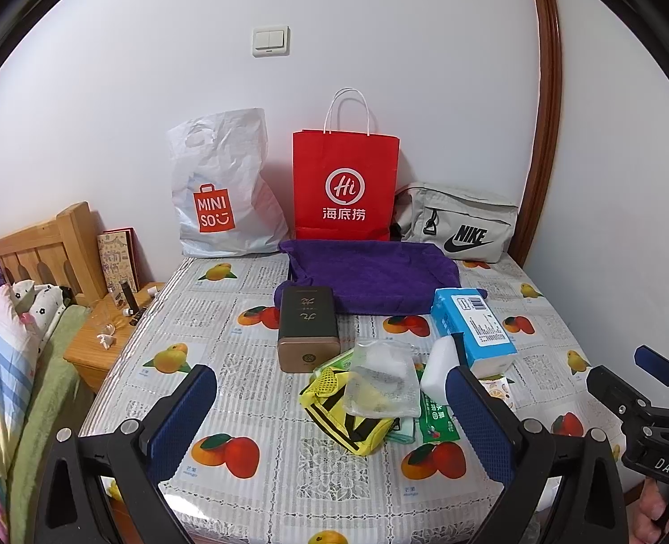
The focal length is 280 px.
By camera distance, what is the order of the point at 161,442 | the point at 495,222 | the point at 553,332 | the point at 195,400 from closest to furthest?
the point at 161,442 < the point at 195,400 < the point at 553,332 < the point at 495,222

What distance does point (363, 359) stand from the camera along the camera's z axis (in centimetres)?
30.9

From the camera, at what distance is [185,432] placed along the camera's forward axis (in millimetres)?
72

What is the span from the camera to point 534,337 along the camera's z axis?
42.8 centimetres

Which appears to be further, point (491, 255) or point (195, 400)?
point (491, 255)

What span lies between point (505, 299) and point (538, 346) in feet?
0.490

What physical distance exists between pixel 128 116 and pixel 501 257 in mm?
1178

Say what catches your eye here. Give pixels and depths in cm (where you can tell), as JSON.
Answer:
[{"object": "yellow mesh bag", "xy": [344, 414]}, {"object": "green wipes packet", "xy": [434, 420], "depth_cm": 29.3}, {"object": "white sponge", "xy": [442, 374]}, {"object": "brown tin box", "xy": [309, 331], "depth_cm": 34.7}, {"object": "clear mesh pouch", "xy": [384, 382]}, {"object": "red paper bag", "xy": [344, 184], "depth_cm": 58.2}]

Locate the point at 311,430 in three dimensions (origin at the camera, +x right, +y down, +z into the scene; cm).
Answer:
(-2.8, 18.7, 28.8)

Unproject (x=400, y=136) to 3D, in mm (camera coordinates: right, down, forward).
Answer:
(170, -355, 640)

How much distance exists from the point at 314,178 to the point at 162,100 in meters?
0.501

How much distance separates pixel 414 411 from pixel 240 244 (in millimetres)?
475

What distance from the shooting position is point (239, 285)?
1.717 ft

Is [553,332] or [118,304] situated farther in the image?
[118,304]

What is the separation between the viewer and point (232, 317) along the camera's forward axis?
0.446 meters

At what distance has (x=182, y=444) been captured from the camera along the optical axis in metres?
0.068

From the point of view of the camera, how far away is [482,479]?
0.221 meters

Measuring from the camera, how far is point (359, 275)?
0.568 meters
